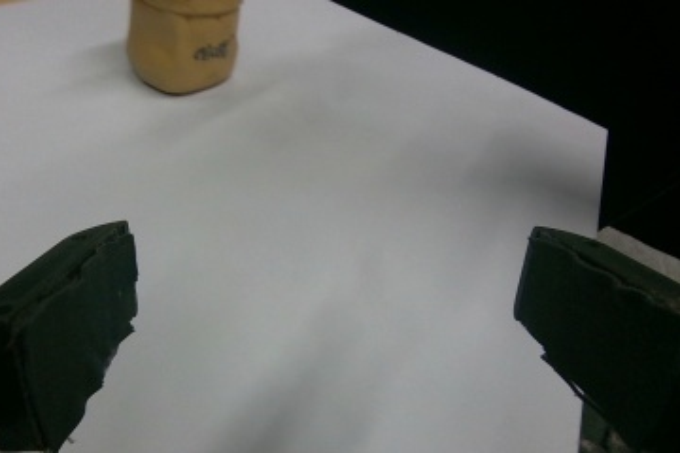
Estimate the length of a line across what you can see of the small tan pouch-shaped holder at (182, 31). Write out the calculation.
Physical size ≈ 8.0 cm
Opposite edges: (127, 47), (237, 47)
Size in the image = 237 - 127 = 110 px
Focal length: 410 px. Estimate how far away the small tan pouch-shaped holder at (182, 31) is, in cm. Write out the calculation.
Distance from the camera = focal length × physical size / size in the image = 410 × 8.0 / 110 = 29.8 cm
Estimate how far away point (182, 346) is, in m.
0.18
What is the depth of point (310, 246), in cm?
23.9
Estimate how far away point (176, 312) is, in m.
0.19
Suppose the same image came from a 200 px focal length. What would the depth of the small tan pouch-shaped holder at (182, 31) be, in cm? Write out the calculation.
Distance from the camera = focal length × physical size / size in the image = 200 × 8.0 / 110 = 14.5 cm
